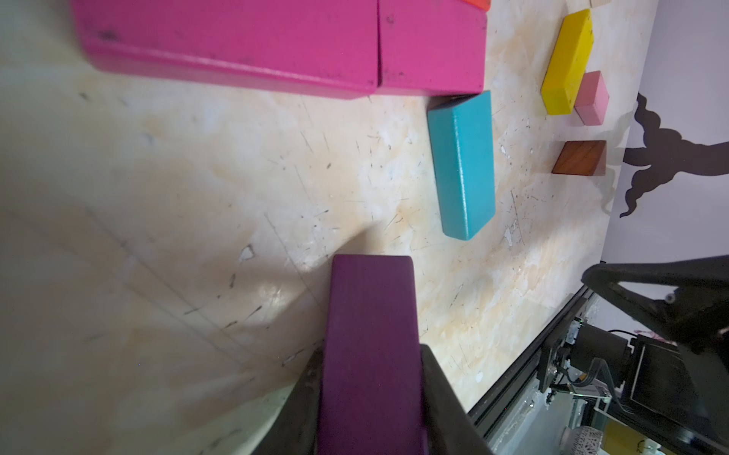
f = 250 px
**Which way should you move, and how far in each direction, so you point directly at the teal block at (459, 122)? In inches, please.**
Right: 1.5 inches, then up: 2.9 inches.

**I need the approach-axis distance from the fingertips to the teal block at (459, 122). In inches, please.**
Approximately 1.9 inches.

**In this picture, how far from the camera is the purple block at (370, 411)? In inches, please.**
Approximately 2.7 inches.

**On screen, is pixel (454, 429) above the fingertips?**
No.

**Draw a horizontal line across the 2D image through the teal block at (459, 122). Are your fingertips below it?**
Yes.

